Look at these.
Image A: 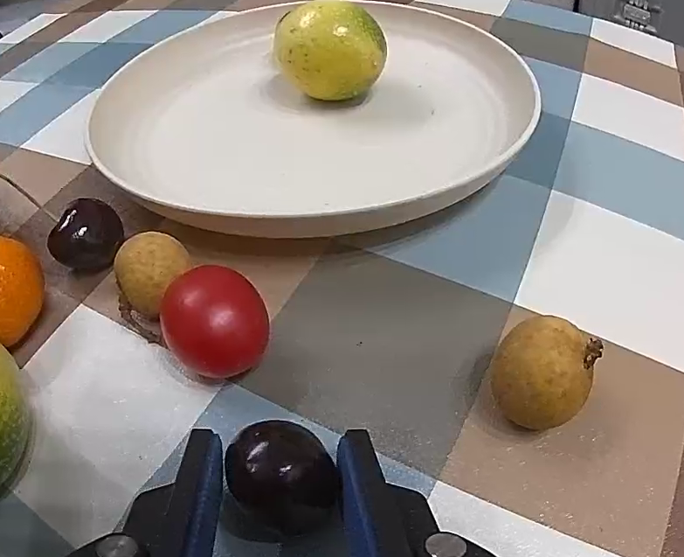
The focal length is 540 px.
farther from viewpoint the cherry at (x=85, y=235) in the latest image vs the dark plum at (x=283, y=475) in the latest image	the cherry
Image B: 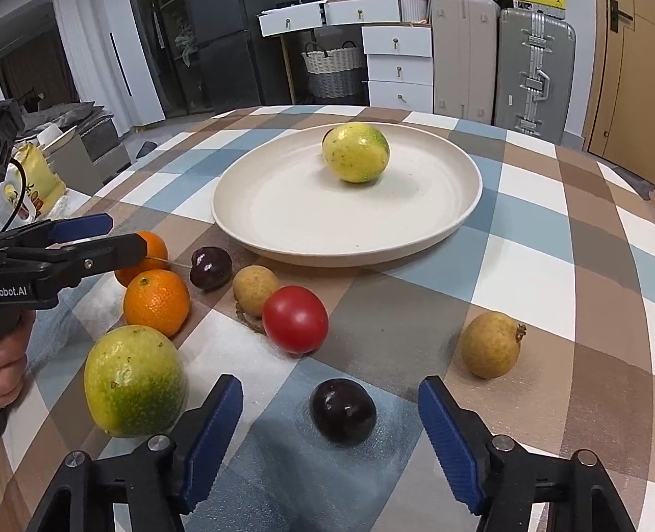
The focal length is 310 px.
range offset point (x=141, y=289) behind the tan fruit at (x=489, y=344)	3.8 centimetres
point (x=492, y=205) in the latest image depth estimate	22.8 centimetres
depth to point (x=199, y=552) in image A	8.0 centimetres
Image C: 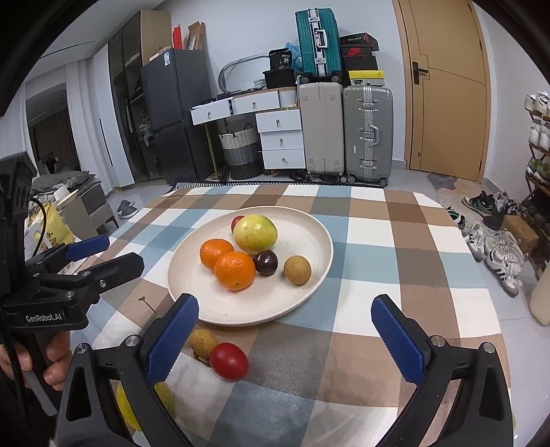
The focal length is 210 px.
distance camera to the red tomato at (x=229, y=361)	14.1 centimetres
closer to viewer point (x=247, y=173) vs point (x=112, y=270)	point (x=112, y=270)
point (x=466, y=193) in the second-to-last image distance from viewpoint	21.4 centimetres
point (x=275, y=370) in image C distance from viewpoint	15.7 centimetres
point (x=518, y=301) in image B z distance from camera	16.0 centimetres
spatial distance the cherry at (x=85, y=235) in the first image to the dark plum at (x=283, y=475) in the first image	12.3 centimetres
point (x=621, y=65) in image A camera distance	30.7 centimetres
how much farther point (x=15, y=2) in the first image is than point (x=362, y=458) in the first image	236.3 centimetres
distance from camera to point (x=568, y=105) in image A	26.7 centimetres
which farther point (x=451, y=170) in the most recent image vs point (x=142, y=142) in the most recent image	point (x=142, y=142) in the most recent image
